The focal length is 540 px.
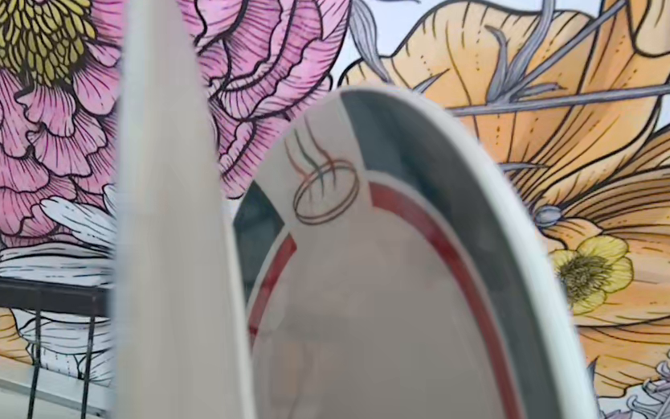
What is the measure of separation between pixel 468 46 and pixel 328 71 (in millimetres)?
70

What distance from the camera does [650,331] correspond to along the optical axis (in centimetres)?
41.0

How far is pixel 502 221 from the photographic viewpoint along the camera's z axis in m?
0.087

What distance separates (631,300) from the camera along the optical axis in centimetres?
39.4

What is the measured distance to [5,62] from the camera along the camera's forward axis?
0.978 ft

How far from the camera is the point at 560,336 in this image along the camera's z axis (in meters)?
0.075

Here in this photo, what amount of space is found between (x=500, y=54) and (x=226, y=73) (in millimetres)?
141

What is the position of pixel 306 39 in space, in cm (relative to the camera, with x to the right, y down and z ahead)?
(-1.8, -8.1, 29.8)

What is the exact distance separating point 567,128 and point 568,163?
21 millimetres

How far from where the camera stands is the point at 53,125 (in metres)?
0.319

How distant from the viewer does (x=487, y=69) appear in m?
0.309

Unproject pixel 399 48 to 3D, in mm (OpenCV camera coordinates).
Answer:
(29, -75, 302)

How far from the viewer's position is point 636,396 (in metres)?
0.448

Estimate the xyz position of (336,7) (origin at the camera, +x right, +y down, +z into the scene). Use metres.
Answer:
(-0.003, -0.092, 0.290)

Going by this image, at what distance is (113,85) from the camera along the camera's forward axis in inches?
12.10

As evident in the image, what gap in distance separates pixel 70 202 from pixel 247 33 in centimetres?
16.7

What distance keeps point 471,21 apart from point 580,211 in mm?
131

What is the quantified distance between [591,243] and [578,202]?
0.032 m
